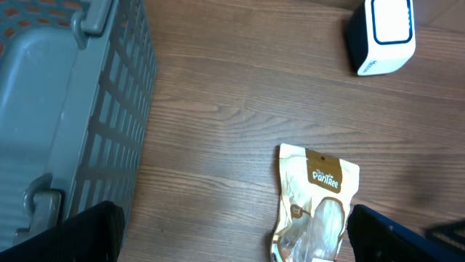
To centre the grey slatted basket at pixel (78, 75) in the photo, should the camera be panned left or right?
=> Left.
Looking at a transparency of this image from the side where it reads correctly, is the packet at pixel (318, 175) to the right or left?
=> Right.
